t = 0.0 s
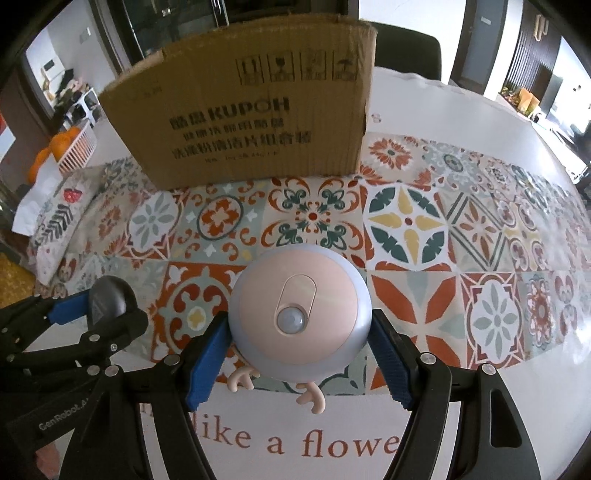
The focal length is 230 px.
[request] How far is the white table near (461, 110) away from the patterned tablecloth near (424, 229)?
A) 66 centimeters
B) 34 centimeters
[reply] B) 34 centimeters
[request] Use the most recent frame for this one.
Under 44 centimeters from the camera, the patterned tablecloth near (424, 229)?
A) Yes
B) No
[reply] A) Yes
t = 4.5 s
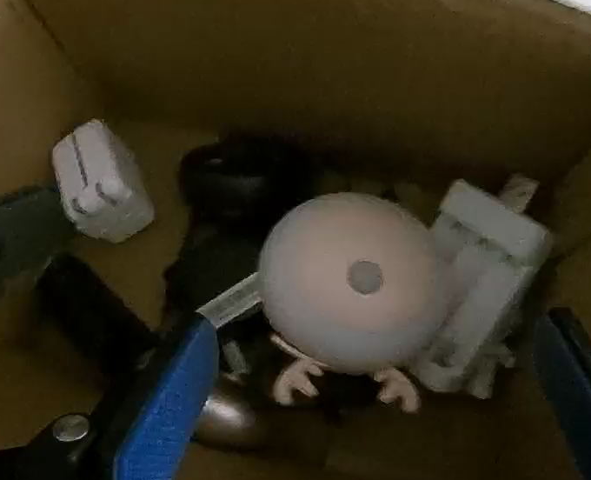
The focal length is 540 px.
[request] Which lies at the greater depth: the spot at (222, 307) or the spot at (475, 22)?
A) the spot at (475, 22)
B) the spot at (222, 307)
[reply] B) the spot at (222, 307)
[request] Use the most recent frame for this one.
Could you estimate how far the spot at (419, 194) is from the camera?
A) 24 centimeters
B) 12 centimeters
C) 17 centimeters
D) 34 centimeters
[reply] A) 24 centimeters
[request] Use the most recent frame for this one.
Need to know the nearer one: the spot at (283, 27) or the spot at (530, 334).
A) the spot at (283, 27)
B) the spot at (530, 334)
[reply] A) the spot at (283, 27)
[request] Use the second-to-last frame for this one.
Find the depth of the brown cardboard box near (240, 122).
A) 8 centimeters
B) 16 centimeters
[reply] B) 16 centimeters
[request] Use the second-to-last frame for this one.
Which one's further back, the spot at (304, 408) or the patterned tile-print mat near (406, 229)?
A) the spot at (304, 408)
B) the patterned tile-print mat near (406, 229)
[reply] B) the patterned tile-print mat near (406, 229)
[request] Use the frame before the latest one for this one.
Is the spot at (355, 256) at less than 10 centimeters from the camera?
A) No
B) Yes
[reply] A) No
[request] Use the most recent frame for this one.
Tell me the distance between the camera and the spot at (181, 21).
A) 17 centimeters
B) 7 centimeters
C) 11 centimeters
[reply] A) 17 centimeters
